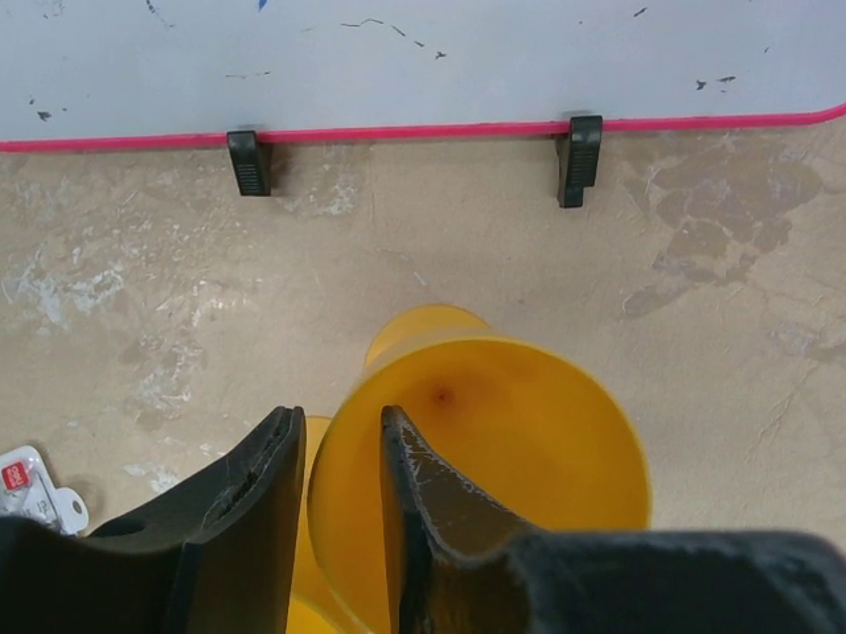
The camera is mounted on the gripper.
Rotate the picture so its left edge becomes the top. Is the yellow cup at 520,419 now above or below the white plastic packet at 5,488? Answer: below
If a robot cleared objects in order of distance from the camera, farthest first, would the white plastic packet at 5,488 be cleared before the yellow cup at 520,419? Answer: yes
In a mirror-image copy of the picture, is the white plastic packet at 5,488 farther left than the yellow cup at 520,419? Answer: no
